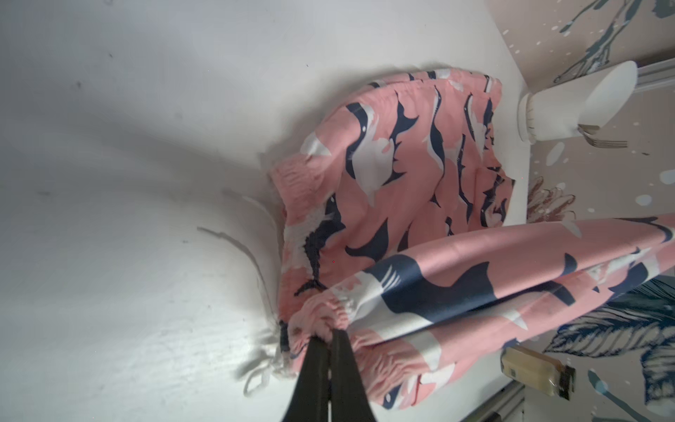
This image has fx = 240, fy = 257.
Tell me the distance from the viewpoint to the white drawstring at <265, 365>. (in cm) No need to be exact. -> 18 centimetres
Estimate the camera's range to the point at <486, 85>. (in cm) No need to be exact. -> 40 centimetres
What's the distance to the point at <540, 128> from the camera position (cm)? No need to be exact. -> 54 centimetres
